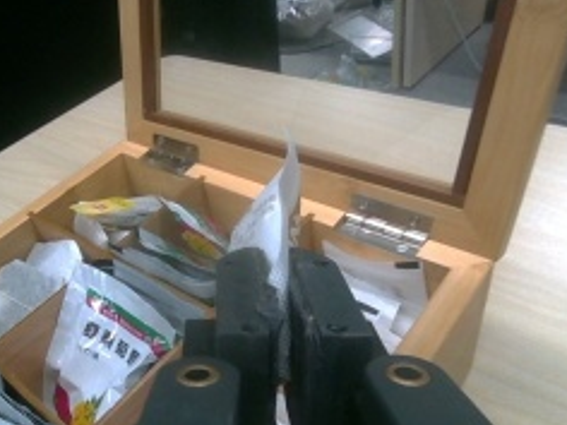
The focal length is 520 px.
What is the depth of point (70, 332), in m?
0.237
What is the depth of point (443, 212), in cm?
21.2
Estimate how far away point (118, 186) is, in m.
0.326
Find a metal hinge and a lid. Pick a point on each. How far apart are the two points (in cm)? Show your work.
Metal hinge: at (383, 224), depth ~ 23.0 cm
Lid: at (397, 152), depth ~ 23.2 cm
Offset across the image ~ 3.3 cm
Depth offset = 23.2 - 23.0 = 0.2 cm
Distance = sqrt(offset across the image**2 + depth offset**2) = sqrt(3.3**2 + 0.2**2) = 3.3 cm
